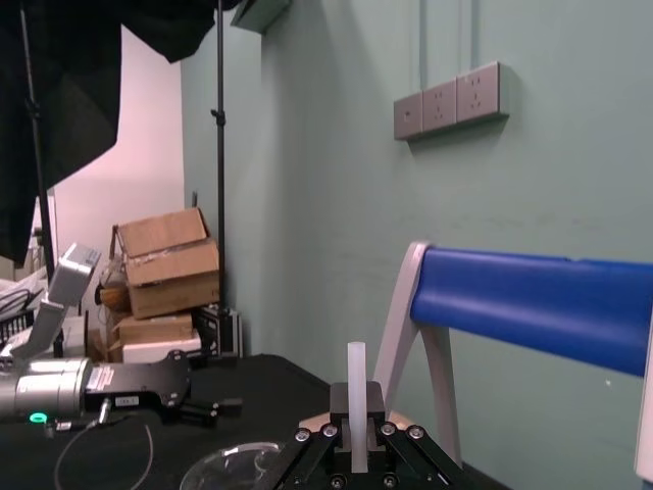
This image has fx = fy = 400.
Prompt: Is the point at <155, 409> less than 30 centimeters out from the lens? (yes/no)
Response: no

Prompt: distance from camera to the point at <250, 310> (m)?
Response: roughly 1.731 meters

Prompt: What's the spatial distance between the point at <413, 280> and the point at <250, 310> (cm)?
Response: roughly 144.4 centimeters

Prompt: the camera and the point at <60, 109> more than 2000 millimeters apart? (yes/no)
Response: no

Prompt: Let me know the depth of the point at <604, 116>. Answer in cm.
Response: roughly 58.5 centimeters

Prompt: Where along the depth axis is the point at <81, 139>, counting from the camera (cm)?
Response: roughly 113.5 centimeters

